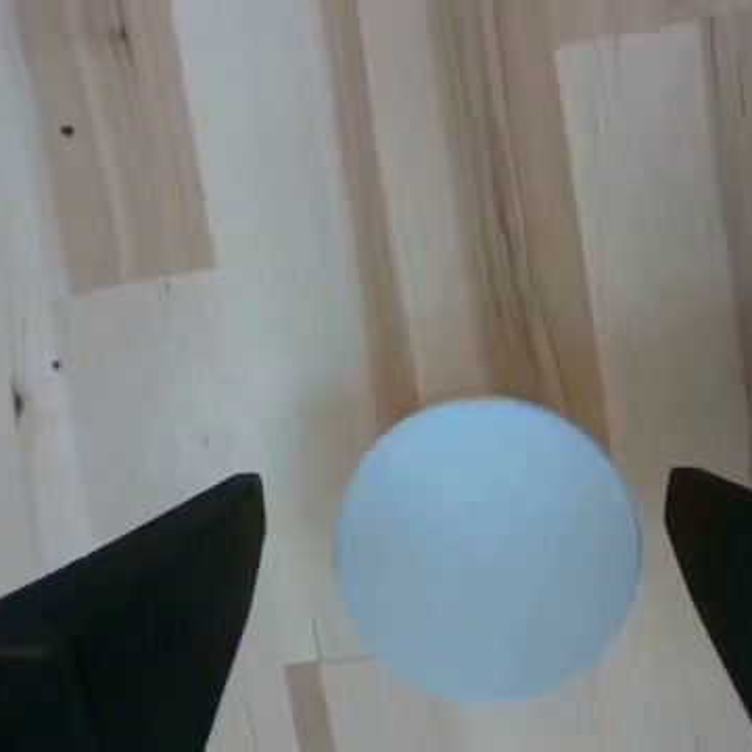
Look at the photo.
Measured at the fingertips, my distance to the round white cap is 1.6 centimetres.
